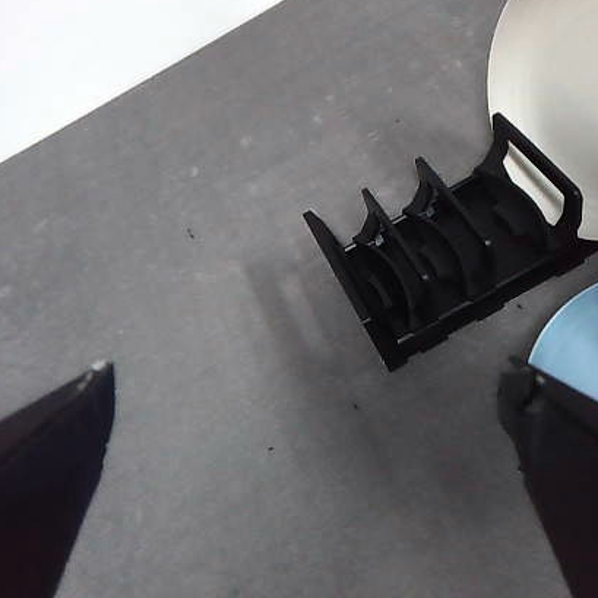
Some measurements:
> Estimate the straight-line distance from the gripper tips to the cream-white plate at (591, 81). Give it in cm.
Roughly 43 cm.
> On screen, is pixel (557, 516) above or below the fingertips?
Below.
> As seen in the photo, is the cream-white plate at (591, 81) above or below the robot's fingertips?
Above.
